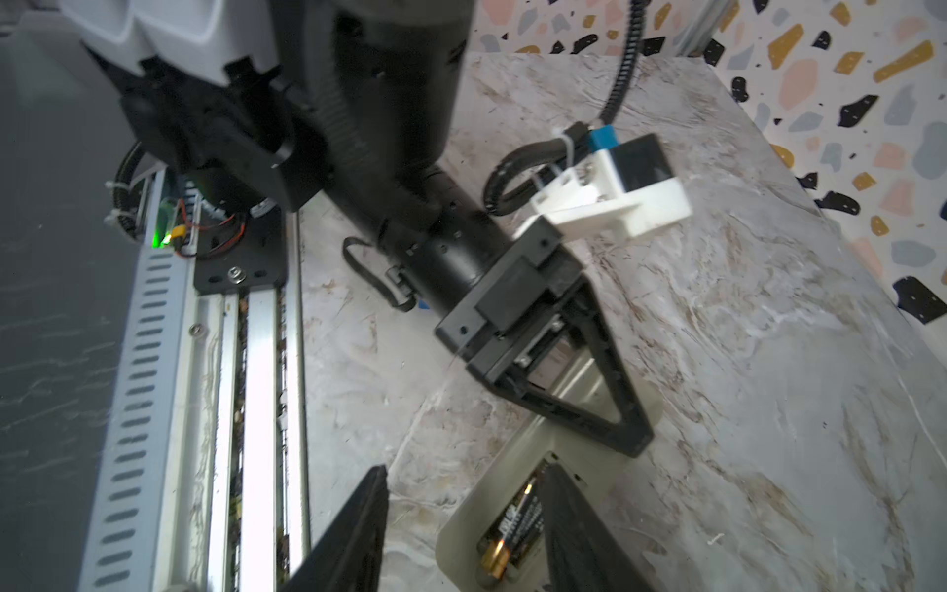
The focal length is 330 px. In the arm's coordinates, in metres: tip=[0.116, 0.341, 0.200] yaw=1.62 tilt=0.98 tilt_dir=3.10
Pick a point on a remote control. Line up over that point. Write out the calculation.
Remote control: pixel (463, 529)
Where the gripper would land: (426, 488)
Offset right in the image ≈ 0.013 m
Offset up in the image ≈ -0.017 m
Image right, in the arm's axes = (cos(yaw), sin(yaw)) = (cos(1.62), sin(1.62)) = (-0.049, 0.999)
Image up, in the arm's axes = (-sin(yaw), cos(yaw)) = (-0.999, -0.049)
Move = offset right · image right + offset up · image up = 0.013 · (-0.049, 0.999) + (-0.017) · (-0.999, -0.049) = (0.016, 0.014) m
New position = tip + move = (0.116, 0.341) + (0.016, 0.014) = (0.132, 0.355) m
Length of the move = √(0.016² + 0.014²) = 0.021 m
Lined up before the move (within 0.02 m)? 0.021 ≥ 0.02, so no
